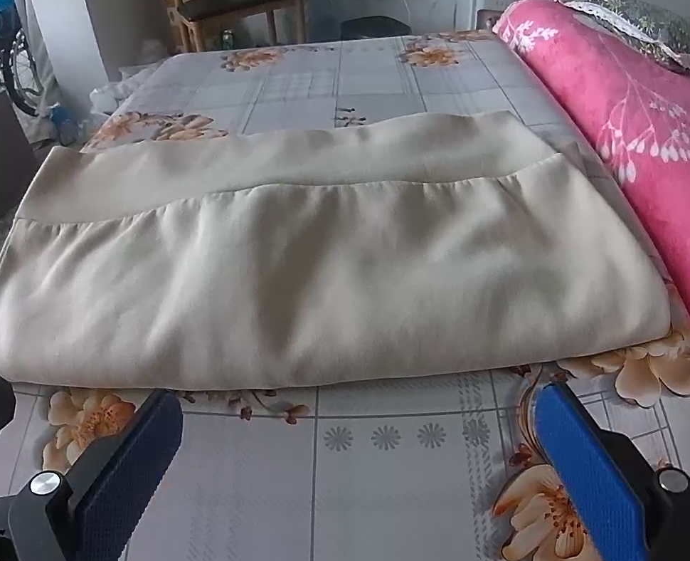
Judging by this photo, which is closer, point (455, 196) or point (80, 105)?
point (455, 196)

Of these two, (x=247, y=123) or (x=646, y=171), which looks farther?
(x=247, y=123)

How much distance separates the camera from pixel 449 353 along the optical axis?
0.22 m

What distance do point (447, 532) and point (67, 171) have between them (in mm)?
410

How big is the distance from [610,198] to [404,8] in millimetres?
1811

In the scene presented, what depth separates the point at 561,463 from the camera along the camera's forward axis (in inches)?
3.56

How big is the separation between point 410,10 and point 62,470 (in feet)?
6.80

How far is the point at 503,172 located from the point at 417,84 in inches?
9.73

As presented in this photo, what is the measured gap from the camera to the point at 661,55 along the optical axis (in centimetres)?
47.9

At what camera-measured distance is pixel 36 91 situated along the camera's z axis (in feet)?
4.79

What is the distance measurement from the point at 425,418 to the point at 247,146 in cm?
24.3

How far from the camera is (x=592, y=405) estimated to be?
211 mm

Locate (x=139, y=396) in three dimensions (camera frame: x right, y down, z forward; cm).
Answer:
(-12.5, 7.1, 24.0)

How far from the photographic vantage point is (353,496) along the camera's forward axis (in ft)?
0.66

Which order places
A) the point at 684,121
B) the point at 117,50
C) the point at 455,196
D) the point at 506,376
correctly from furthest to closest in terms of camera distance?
the point at 117,50 → the point at 684,121 → the point at 455,196 → the point at 506,376

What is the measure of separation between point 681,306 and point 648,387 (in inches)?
3.09

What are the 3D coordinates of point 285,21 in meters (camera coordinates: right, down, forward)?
(-0.255, -1.082, 1.597)

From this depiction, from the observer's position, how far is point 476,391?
233 mm

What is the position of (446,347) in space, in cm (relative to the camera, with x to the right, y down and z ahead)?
(5.2, 3.4, 21.8)

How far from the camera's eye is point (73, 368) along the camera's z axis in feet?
0.73

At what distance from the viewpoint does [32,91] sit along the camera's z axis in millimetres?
1479

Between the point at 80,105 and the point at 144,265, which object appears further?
the point at 80,105

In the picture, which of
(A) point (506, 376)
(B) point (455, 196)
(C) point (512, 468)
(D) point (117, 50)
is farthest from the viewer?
(D) point (117, 50)
